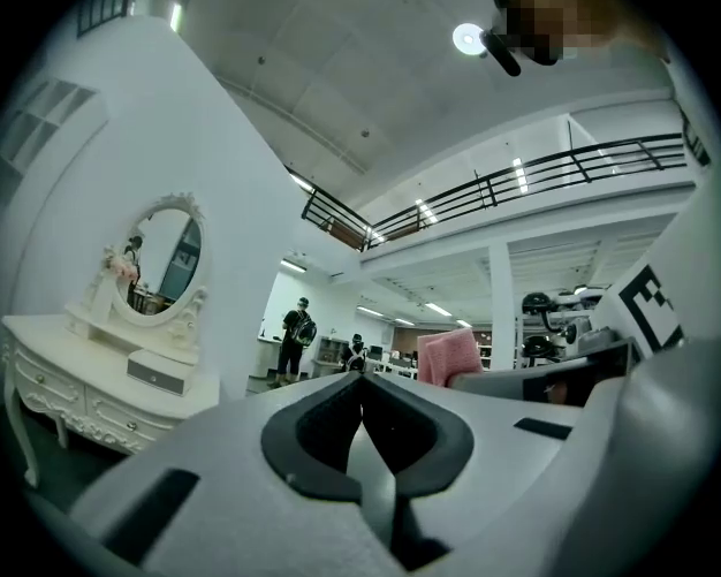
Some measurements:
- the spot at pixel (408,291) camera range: 182.6 in
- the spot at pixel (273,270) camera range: 39.3 in
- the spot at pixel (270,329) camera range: 130.2 in
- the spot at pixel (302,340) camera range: 108.0 in
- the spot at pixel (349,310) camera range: 190.6 in
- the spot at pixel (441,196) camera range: 105.2 in
